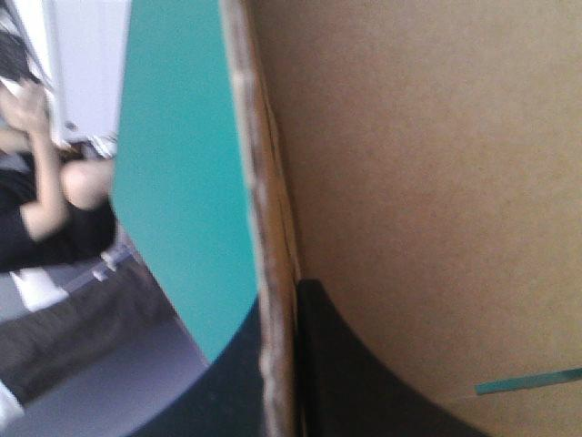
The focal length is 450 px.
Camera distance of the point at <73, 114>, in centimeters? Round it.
It's roughly 123 cm from the lens.
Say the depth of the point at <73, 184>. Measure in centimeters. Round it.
Its depth is about 128 cm.
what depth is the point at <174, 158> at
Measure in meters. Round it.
Around 0.44 m.
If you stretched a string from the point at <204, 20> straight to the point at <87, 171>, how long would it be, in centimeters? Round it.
They're about 108 cm apart.
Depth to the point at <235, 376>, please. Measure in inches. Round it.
Roughly 3 in.
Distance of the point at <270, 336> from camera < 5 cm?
Nope.
